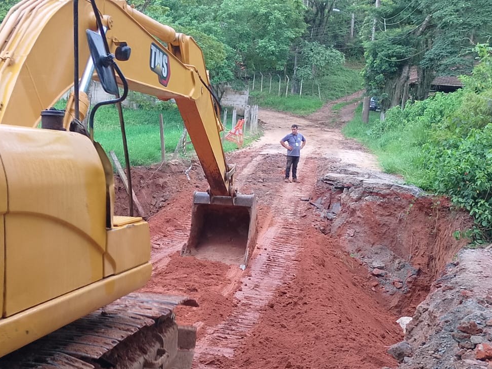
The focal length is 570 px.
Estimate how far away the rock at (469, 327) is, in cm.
482.0
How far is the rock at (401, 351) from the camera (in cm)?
570.3
